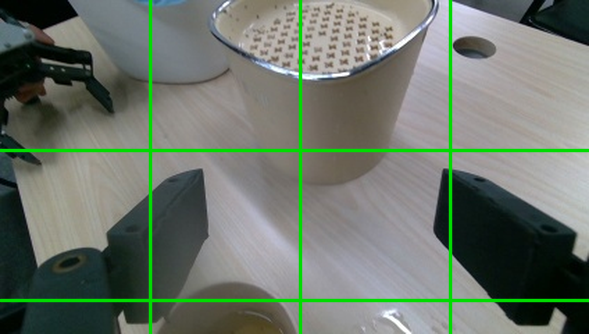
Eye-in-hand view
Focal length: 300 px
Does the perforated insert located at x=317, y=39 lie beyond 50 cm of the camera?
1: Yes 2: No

2: No

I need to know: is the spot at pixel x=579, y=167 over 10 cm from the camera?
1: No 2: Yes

2: Yes

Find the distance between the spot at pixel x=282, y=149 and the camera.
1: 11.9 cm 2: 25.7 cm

2: 25.7 cm

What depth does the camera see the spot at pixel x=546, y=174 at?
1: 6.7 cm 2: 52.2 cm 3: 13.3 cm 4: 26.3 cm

4: 26.3 cm

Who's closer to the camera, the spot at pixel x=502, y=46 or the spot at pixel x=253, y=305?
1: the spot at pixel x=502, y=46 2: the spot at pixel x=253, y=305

2: the spot at pixel x=253, y=305

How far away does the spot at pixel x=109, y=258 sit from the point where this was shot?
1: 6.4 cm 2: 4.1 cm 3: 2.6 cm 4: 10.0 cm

1: 6.4 cm

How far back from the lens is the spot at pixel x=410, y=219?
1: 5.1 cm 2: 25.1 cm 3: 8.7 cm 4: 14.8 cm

2: 25.1 cm

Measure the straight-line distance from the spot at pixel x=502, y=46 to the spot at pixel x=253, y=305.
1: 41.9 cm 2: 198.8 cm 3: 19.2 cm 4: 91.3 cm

1: 41.9 cm

